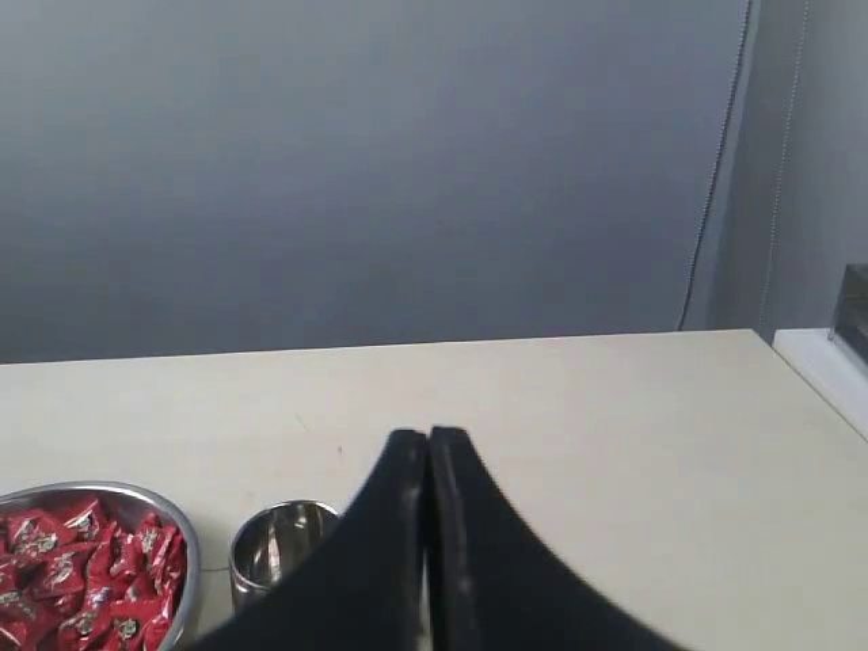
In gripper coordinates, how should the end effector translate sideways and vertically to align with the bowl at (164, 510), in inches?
7.2 inches left, then 9.1 inches down

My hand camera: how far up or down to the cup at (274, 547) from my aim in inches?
8.5 inches down

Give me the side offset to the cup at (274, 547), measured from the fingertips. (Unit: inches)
3.7 inches left

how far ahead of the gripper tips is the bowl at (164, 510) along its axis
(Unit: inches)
around 11.3 inches

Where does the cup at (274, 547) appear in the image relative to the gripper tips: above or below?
below

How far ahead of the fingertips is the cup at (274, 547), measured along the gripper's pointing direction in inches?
around 9.1 inches

